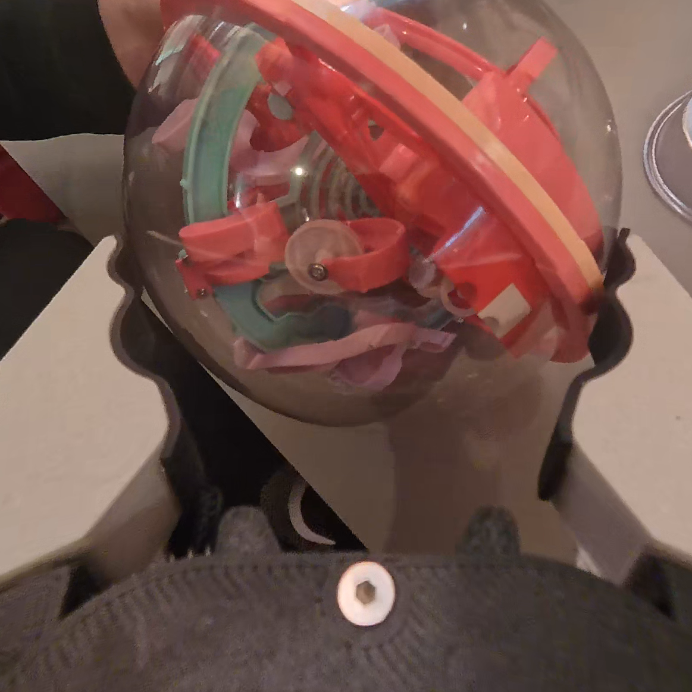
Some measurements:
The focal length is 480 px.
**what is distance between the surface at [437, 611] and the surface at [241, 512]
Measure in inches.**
1.0

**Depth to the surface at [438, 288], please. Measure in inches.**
4.3

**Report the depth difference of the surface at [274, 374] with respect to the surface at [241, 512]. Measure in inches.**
2.5

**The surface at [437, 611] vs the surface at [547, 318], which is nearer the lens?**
surface at [437, 611]

